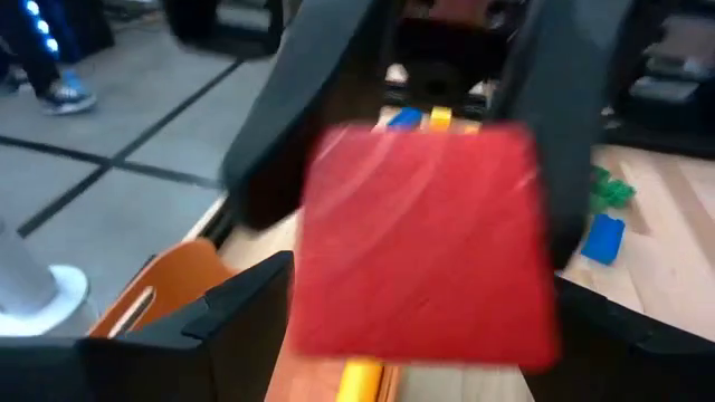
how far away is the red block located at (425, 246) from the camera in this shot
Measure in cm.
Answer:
4.6 cm from the camera.
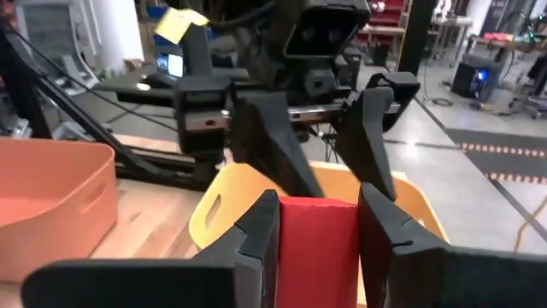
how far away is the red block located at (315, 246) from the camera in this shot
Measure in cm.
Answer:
9.3 cm from the camera.
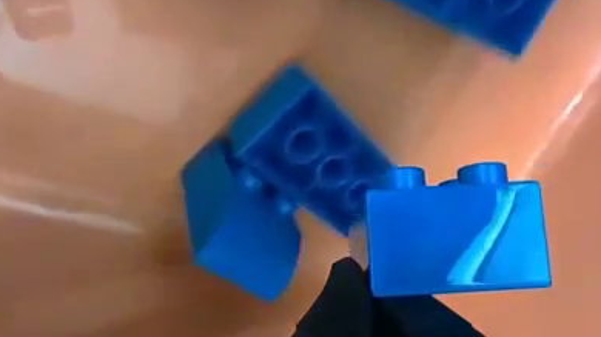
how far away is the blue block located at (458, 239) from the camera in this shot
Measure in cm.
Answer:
8.8 cm from the camera.
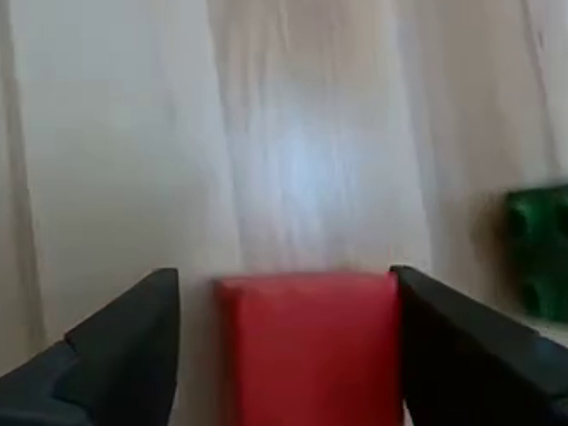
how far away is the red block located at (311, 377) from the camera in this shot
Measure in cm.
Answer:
9.2 cm from the camera.
